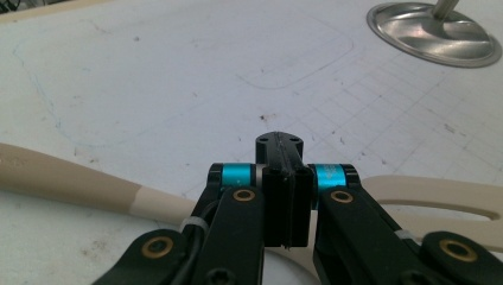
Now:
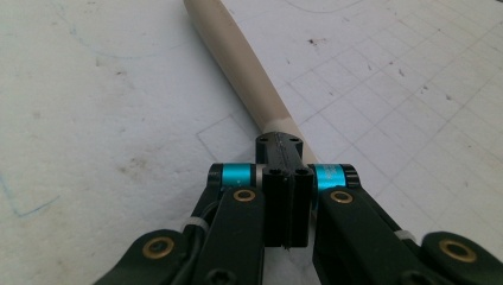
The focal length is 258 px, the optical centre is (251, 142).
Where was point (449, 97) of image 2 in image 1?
[384, 162]
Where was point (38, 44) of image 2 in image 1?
[28, 139]
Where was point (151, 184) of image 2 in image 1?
[108, 264]
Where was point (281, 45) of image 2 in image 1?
[235, 123]
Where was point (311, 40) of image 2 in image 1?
[262, 117]
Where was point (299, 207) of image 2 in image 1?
on the gripper
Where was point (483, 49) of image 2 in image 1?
[419, 112]
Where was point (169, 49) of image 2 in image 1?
[137, 135]
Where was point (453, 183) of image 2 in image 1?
hidden
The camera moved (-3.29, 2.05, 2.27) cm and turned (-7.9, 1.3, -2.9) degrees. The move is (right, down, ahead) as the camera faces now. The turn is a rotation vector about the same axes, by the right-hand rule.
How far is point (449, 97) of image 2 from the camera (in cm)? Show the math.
In image 1: (384, 162)
Lens distortion: small
Corrected for the turn = (384, 162) rotated by (7.9, -1.3, 2.9) degrees = (376, 133)
Parallax in x = 376 - 449 = -73 px
Pixels from centre = 376 - 251 = 125 px
Depth = (focal length · move right - pixels from centre · move ahead) / parallax = (258 · (-3.29) - 125 · 2.27) / (-73) = (-848.82 - 283.75) / (-73) = -1132.57 / (-73) = 15.5 cm
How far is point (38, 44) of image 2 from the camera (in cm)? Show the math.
In image 1: (28, 139)
Lens distortion: small
Corrected for the turn = (28, 139) rotated by (7.9, -1.3, 2.9) degrees = (16, 91)
Parallax in y = 91 - 44 = 47 px
Pixels from centre = 91 - 142 = -51 px
Depth = (focal length · move down - pixels from centre · move ahead) / parallax = (258 · 2.05 - (-51) · 2.27) / 47 = (528.9 - (-115.77)) / 47 = 644.67 / 47 = 13.7 cm
